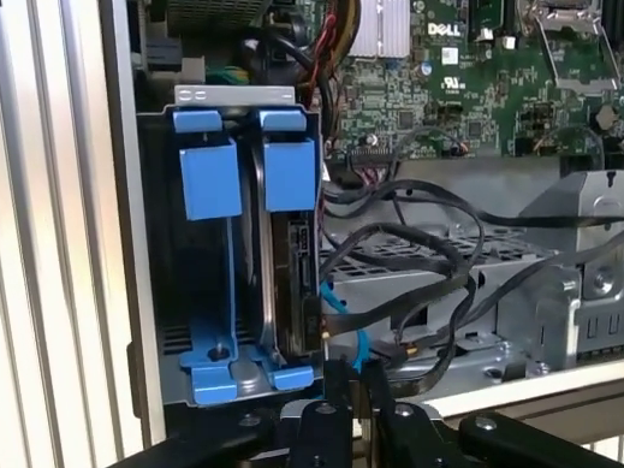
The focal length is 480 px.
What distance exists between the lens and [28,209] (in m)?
0.300

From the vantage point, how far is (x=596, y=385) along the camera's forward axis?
233 mm

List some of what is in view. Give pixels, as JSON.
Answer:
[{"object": "thin light-blue disk wire", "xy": [334, 301]}]

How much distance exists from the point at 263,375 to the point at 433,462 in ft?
0.419

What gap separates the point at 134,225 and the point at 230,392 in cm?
7.4

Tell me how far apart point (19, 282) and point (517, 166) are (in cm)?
37.6

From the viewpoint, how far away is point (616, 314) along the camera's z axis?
320 millimetres

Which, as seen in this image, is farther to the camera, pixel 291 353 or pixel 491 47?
pixel 491 47

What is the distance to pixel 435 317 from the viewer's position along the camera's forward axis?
0.276 m

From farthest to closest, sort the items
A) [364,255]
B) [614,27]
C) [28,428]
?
[614,27] > [28,428] > [364,255]

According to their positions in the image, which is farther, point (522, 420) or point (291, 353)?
point (522, 420)

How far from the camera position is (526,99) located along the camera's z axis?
1.210ft

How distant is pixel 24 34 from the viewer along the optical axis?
287 mm

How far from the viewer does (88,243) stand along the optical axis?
314mm

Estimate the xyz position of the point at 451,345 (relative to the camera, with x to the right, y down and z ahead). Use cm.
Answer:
(7.8, 6.2, 26.5)

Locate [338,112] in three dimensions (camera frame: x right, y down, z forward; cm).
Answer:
(1.8, -8.2, 32.3)

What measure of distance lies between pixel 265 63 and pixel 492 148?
0.649ft

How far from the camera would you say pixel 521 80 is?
364mm
